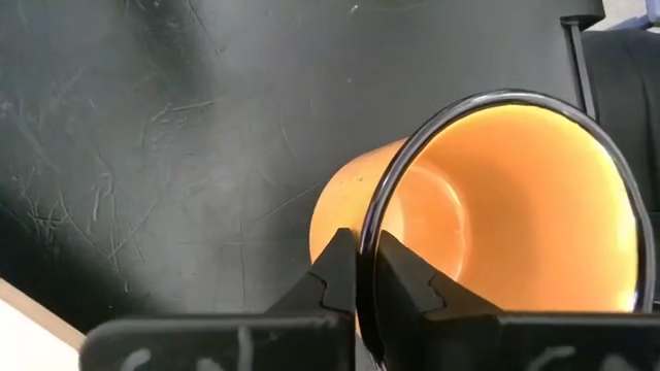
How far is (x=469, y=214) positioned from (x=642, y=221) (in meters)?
0.060

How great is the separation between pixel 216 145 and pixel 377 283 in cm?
13.9

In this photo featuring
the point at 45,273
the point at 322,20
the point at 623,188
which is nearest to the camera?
the point at 623,188

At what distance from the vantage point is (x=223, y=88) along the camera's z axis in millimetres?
194

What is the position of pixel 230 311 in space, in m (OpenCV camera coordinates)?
(-0.056, 0.067, 0.182)

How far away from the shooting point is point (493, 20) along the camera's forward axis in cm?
22.3

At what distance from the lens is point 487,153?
12.6 cm

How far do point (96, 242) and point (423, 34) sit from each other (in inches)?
9.00

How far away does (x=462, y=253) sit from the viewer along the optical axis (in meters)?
0.155

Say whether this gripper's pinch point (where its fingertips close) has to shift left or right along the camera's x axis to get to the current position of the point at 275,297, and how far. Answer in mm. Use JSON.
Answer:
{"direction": "left", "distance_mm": 42}

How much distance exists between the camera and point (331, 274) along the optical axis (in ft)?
0.239

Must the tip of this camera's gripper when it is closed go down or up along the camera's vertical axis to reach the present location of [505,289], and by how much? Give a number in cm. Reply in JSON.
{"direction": "down", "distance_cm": 2.1}

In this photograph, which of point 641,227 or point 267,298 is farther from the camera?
point 267,298

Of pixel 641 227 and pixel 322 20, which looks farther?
pixel 322 20

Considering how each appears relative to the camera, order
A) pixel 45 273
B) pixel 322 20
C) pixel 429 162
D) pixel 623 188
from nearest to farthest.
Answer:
pixel 623 188 < pixel 429 162 < pixel 45 273 < pixel 322 20

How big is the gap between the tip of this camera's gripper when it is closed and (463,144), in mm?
57

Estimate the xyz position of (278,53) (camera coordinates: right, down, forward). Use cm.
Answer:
(-3.2, -8.2, 20.1)

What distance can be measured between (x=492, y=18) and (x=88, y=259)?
286 mm

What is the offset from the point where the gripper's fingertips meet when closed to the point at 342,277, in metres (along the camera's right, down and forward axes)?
(-0.008, 0.000, -0.039)

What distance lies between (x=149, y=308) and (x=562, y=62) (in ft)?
0.991

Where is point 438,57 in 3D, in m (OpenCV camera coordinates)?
(0.069, -0.085, 0.215)

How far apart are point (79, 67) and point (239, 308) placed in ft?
0.526

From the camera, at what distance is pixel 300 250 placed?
191 millimetres

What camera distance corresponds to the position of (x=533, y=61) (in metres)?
0.225

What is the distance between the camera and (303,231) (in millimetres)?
193

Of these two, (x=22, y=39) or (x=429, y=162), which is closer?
(x=429, y=162)

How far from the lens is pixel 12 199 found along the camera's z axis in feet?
0.567
